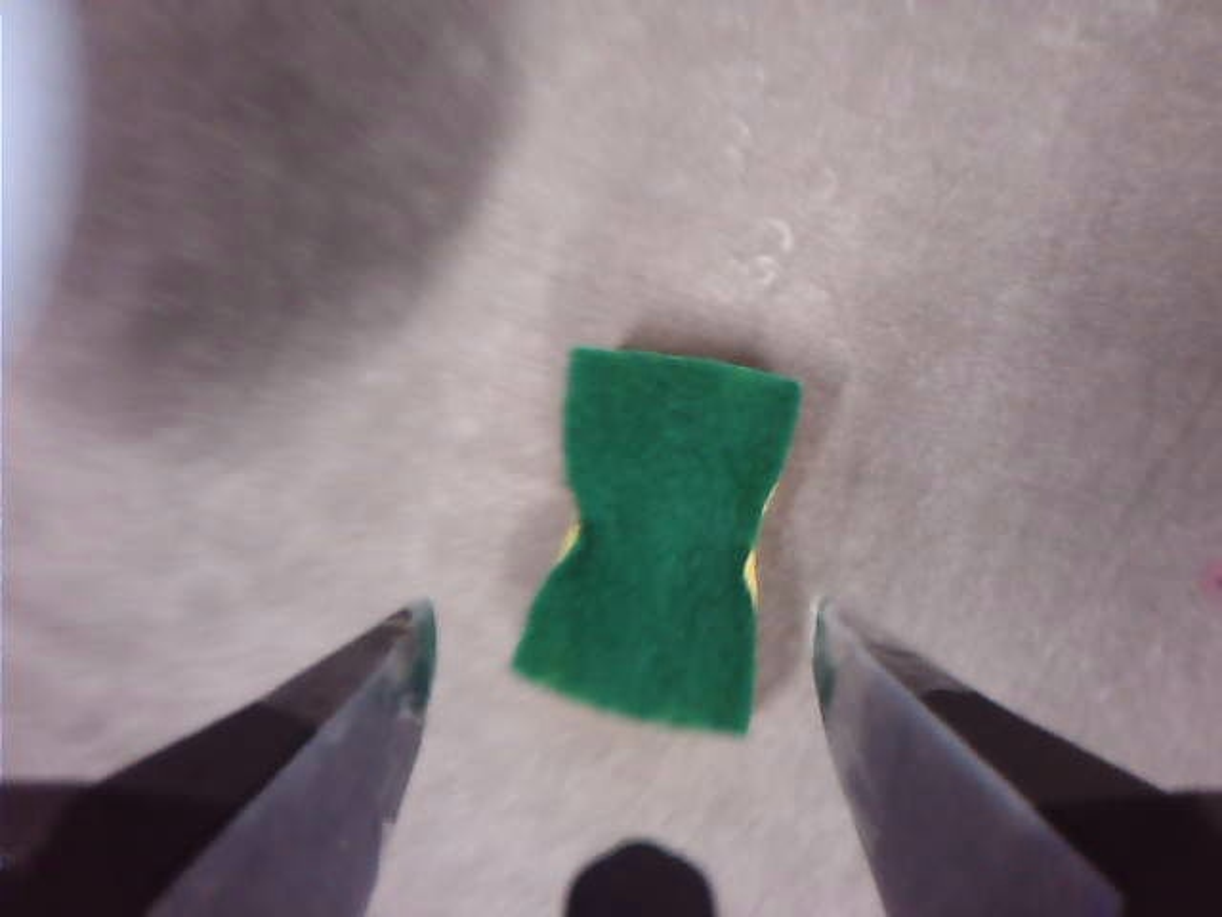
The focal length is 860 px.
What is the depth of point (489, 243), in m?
0.295
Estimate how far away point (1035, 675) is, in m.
0.246
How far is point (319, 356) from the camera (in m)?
0.298
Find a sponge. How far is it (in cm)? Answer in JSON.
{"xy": [663, 535], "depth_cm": 23.6}
